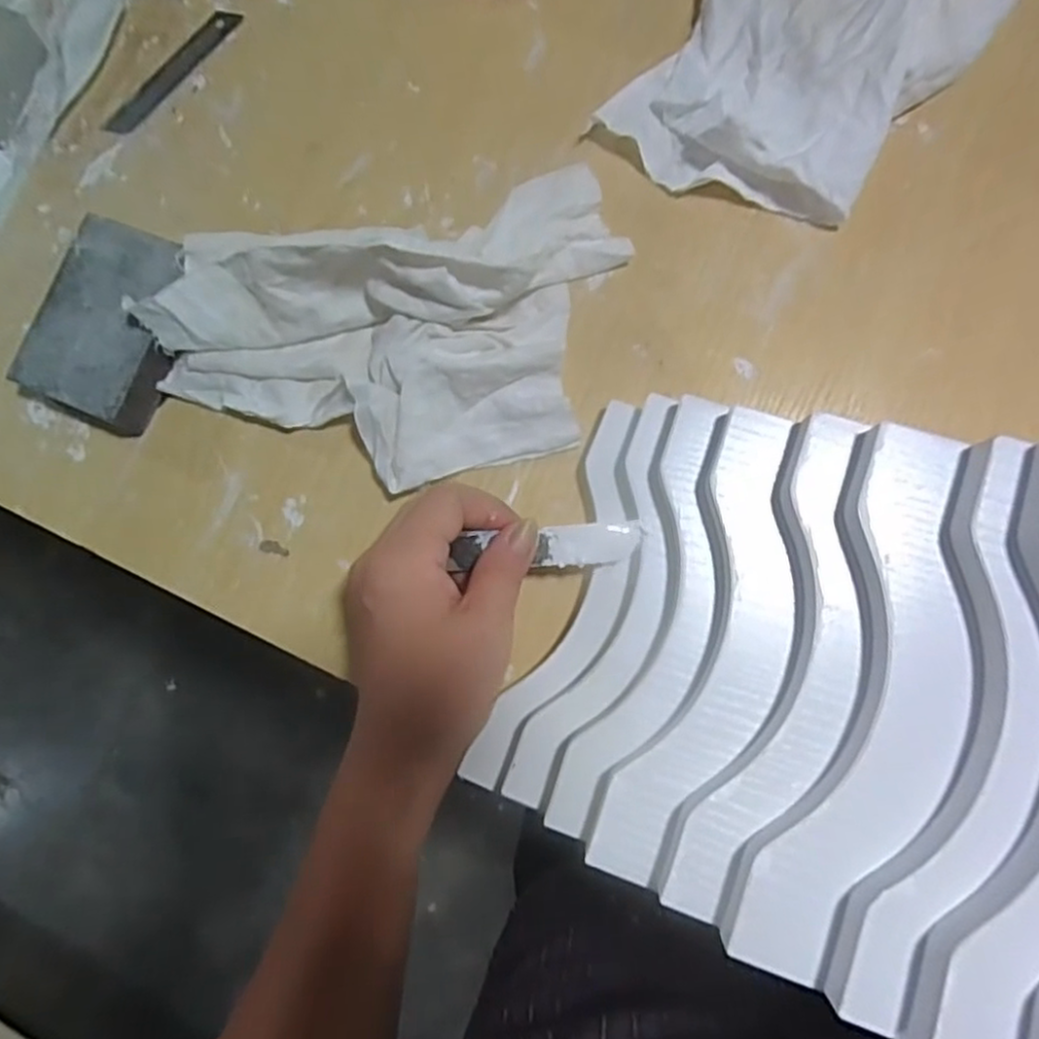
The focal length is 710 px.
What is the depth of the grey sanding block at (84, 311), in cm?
37.4
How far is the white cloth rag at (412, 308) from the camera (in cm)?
34.2
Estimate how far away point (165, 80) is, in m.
0.404
